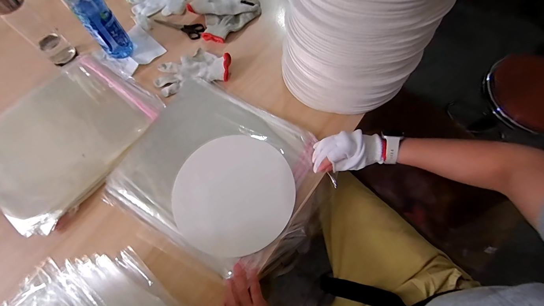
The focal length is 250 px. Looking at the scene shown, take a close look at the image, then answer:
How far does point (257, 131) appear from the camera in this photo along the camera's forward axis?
0.56 metres

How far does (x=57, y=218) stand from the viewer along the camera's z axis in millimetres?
485

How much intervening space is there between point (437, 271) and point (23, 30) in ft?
3.28

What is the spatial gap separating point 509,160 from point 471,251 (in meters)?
0.64

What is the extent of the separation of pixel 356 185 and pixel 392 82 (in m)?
0.24

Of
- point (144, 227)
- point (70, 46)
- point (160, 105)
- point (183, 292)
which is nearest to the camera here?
point (183, 292)

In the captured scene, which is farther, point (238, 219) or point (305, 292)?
point (305, 292)

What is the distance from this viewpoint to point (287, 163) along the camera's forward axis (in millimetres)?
527

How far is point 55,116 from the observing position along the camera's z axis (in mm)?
584

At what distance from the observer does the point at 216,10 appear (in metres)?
0.69

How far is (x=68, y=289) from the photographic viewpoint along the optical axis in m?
0.31

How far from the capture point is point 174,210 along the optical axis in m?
0.49

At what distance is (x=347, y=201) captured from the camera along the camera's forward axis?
559 millimetres

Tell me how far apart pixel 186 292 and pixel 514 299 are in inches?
17.28

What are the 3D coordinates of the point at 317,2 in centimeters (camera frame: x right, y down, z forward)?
(6.9, -22.9, 38.4)

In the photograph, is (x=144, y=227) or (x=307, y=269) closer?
(x=144, y=227)

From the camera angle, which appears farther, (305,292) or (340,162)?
(305,292)

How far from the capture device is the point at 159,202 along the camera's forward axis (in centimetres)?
50.3

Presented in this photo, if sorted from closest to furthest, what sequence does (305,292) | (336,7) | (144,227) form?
(336,7) → (144,227) → (305,292)

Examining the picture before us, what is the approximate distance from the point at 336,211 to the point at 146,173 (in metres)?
0.41

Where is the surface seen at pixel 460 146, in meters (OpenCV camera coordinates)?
(0.297, -0.011, 0.397)

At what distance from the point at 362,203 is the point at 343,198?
4.2cm

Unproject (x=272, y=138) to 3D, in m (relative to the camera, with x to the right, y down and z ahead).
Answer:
(0.002, -0.032, 0.551)
